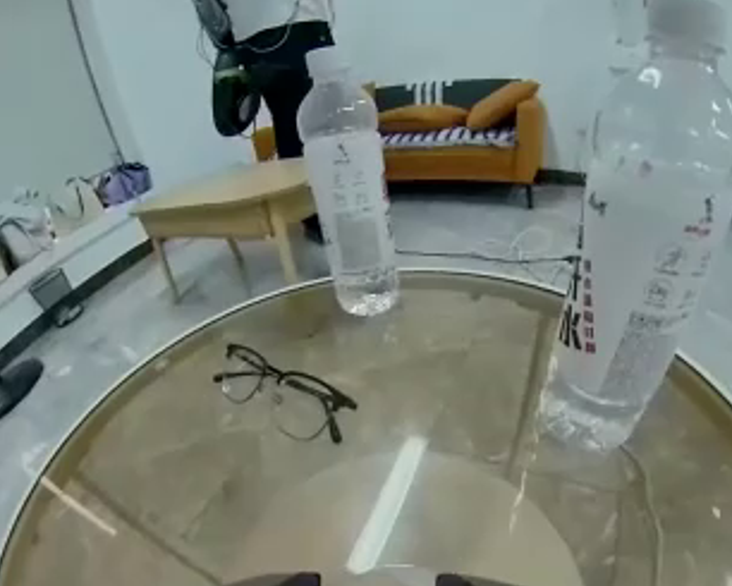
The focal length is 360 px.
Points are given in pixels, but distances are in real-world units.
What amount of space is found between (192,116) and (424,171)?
189.9cm

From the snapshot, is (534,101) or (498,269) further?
(534,101)

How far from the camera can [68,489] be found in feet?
0.824

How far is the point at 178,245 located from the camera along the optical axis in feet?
8.176

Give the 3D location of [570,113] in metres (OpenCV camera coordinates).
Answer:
(1.229, -1.176, 2.117)

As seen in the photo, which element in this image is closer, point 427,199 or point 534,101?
point 534,101

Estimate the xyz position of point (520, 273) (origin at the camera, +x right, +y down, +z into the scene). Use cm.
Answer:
(56.9, -8.9, 132.7)

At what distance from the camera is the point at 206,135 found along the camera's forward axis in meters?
2.866

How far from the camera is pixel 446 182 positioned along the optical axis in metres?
2.491

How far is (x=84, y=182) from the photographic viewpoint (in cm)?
211.5

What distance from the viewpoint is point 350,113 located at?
28.4 cm

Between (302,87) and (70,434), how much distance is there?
1570mm

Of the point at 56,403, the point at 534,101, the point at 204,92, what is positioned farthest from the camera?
the point at 204,92

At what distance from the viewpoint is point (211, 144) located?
9.566ft

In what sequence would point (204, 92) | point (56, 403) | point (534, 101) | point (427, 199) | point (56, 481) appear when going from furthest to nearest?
point (204, 92) > point (427, 199) > point (534, 101) > point (56, 403) > point (56, 481)

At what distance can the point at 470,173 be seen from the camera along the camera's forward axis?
6.408 ft

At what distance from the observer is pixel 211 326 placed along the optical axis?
40.5 centimetres

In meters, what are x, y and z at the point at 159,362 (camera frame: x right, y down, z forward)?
(-0.228, 0.066, 0.367)

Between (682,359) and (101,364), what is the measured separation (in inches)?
69.46

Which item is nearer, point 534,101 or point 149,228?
point 149,228

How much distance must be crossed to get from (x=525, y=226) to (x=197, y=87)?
2599mm

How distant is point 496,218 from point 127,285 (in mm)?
2128

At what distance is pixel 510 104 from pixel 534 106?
11.8 centimetres
